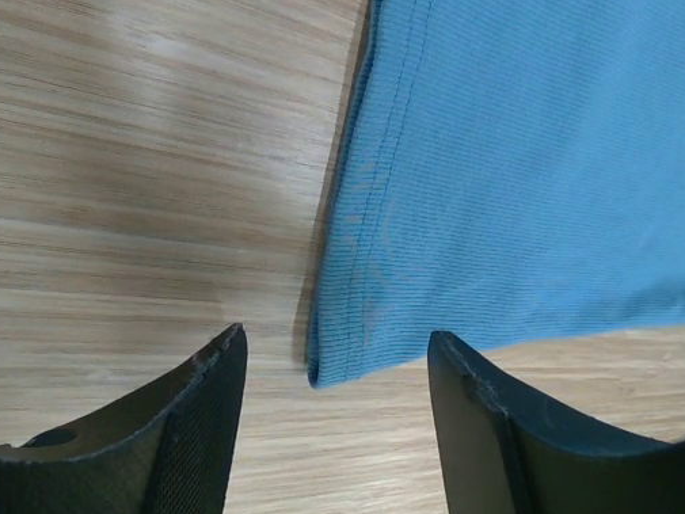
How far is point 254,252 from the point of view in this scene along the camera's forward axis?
15.5 centimetres

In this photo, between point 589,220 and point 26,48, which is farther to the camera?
point 589,220

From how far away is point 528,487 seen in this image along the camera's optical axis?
0.070 m

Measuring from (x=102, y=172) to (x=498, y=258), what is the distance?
0.138m

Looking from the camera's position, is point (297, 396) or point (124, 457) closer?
point (124, 457)

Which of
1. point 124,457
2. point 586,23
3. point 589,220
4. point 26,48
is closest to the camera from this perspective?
point 124,457

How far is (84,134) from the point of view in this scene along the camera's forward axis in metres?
0.125

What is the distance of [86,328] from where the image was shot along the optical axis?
5.54 inches

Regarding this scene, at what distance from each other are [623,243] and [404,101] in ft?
0.439

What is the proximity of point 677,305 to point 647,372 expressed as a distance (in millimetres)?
40

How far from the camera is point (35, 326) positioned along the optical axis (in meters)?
0.135

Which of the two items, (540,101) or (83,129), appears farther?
(540,101)

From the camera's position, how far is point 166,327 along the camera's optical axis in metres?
0.151

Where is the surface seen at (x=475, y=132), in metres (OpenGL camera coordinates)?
(0.044, 0.041, -0.174)

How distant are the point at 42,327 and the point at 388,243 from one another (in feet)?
0.334

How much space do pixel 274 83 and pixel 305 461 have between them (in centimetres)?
13.1

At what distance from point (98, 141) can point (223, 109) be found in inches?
1.21

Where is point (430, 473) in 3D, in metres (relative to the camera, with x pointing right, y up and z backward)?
(0.038, -0.094, -0.228)

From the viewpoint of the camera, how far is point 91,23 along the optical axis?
0.387 feet

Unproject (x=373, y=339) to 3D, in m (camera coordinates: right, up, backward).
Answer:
(0.011, -0.029, -0.186)

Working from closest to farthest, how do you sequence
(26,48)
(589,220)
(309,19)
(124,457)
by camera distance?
(124,457), (26,48), (309,19), (589,220)

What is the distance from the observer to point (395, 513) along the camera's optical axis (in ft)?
0.745

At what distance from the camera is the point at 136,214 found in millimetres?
136
